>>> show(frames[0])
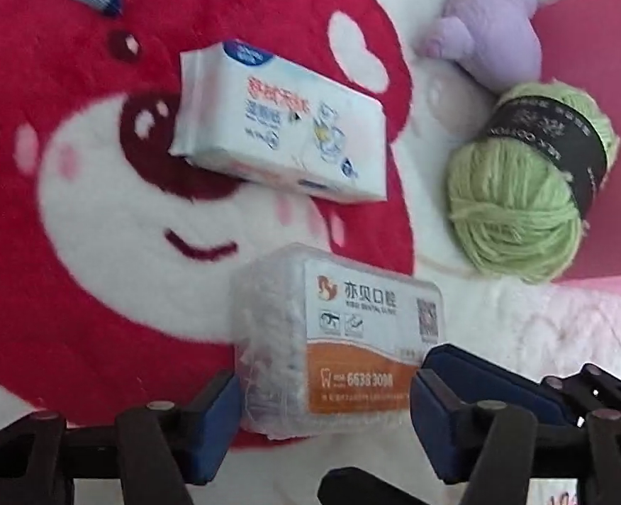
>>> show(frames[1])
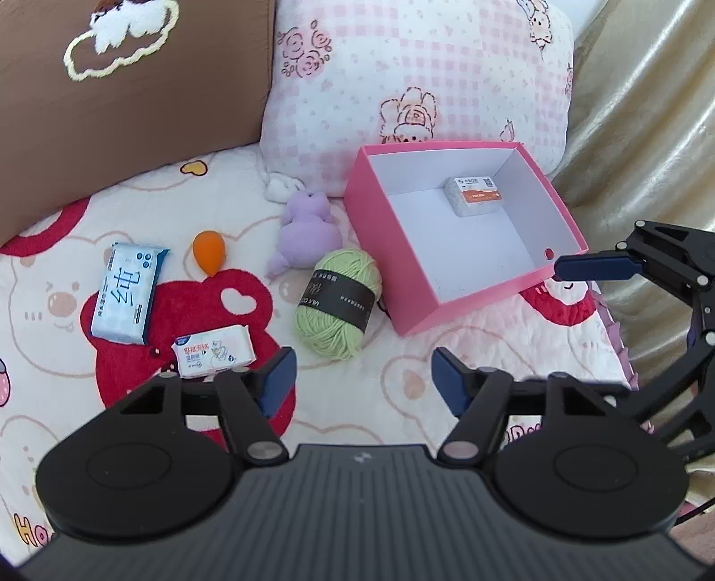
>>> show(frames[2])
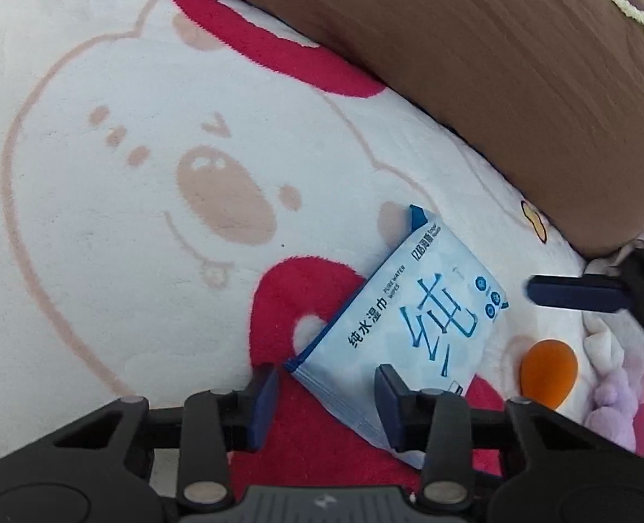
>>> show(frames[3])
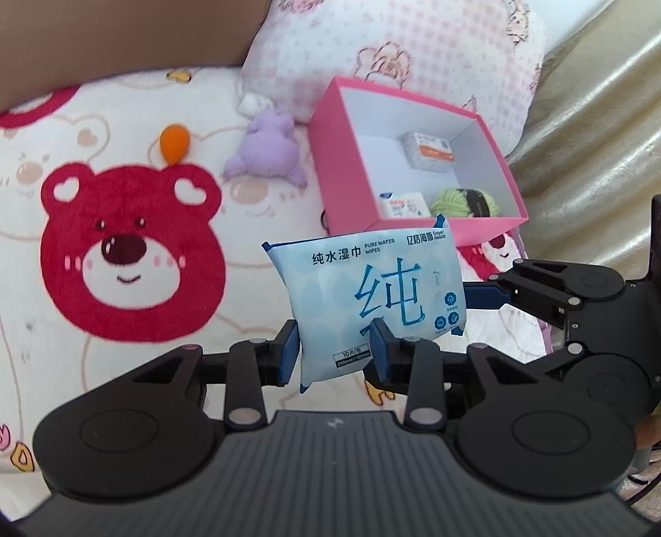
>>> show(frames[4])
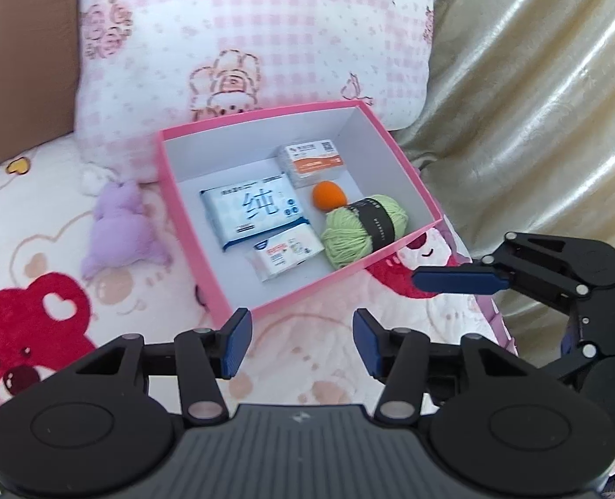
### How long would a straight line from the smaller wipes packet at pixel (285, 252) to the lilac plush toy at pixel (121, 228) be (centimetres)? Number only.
19.3

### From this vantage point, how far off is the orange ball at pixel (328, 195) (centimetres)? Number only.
43.0

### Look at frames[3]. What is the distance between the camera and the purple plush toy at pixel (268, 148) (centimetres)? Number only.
35.7

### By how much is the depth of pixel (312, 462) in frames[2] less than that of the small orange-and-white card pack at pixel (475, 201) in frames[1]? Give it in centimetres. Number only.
33.6

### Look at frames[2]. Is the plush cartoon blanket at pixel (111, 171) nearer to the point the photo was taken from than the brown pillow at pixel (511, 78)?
Yes.

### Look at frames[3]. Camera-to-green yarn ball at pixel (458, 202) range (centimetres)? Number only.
41.2

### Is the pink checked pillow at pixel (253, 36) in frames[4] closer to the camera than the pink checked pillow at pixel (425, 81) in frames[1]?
Yes.

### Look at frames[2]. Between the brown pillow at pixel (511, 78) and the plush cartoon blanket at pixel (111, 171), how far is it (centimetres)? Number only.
24.9

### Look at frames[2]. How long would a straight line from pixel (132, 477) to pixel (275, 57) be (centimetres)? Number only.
22.6

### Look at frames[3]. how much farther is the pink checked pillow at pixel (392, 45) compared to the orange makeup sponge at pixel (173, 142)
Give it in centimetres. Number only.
7.3

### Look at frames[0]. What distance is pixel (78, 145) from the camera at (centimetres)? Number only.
15.1

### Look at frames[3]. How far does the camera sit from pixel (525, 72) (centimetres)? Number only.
48.5

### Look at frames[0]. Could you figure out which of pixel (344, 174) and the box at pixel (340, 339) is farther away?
pixel (344, 174)

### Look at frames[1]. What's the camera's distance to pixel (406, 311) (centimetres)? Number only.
35.8

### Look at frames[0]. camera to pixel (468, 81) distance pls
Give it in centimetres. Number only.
29.4

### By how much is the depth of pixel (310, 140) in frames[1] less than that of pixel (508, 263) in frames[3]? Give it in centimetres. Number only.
10.4

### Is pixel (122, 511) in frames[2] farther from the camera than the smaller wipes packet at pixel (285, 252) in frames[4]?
No.

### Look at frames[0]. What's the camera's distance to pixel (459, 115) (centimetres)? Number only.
28.2

